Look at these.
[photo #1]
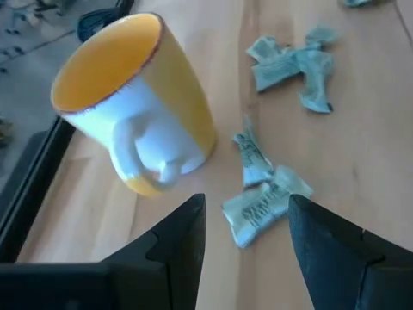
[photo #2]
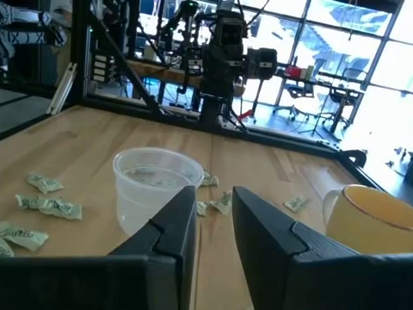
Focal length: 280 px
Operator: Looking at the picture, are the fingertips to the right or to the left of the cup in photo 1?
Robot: right
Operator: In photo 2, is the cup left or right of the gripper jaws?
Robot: right
